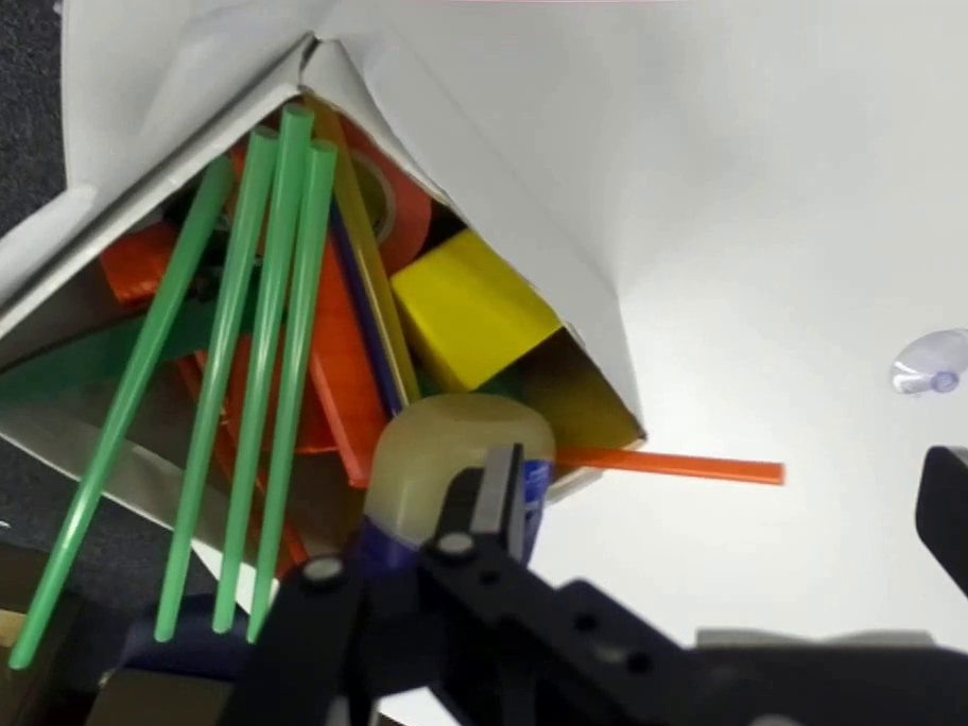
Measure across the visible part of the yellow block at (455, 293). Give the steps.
Physical span ≈ 4.9 cm
Edge pixels: (426, 254), (508, 365)
Apparent span = sqrt((508 - 426)^2 + (365 - 254)^2) = 138 px
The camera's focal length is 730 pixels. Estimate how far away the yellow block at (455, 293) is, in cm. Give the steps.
Distance = focal length * physical span / apparent span = 730 * 4.9 / 138 = 25.9 cm
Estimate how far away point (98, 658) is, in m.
1.857
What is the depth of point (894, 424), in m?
0.432
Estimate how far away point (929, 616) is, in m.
0.585
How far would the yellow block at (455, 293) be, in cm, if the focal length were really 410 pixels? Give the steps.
Distance = focal length * physical span / apparent span = 410 * 4.9 / 138 = 14.6 cm
